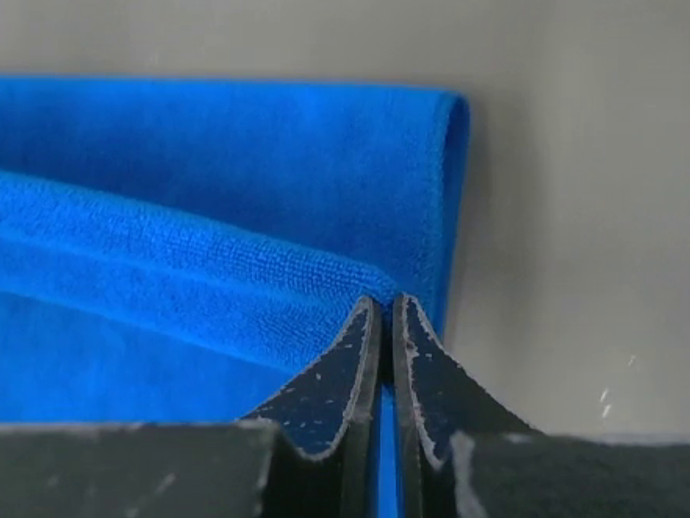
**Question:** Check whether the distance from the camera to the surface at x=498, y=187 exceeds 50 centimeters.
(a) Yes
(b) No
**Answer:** (b) No

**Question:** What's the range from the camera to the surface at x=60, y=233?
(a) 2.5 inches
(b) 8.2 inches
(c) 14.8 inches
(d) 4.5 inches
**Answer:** (b) 8.2 inches

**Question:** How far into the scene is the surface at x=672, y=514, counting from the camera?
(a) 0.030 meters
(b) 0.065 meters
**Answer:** (a) 0.030 meters

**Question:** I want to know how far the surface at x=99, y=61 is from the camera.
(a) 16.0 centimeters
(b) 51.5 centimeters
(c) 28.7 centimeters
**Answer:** (c) 28.7 centimeters

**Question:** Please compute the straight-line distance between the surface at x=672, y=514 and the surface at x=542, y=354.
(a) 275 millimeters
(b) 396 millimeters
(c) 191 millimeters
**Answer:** (c) 191 millimeters

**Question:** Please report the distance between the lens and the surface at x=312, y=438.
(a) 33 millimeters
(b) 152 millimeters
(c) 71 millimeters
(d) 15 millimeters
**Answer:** (c) 71 millimeters

